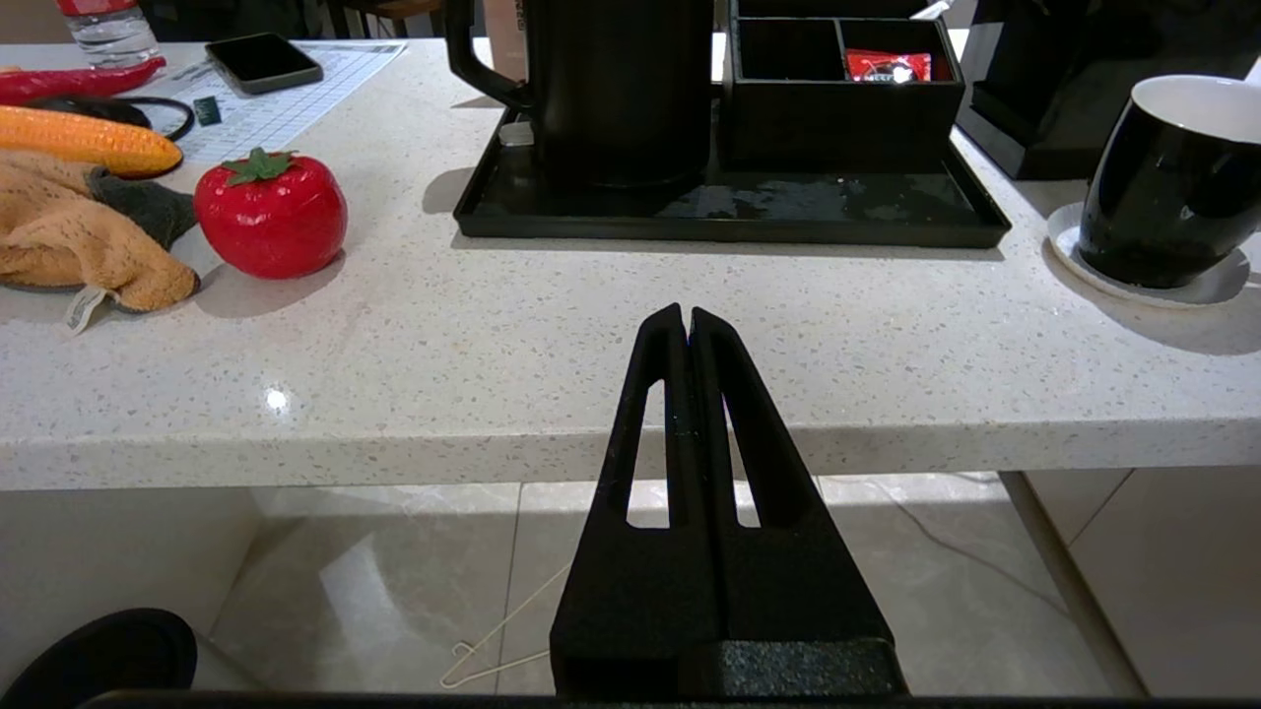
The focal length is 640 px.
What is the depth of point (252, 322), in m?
0.373
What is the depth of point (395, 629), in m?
1.173
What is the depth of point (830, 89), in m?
0.457
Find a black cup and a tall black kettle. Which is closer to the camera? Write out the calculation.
Black cup: at (1171, 188), depth ≈ 33.1 cm
Tall black kettle: at (620, 89), depth ≈ 42.3 cm
Comparison: 33.1 < 42.3
Answer: black cup
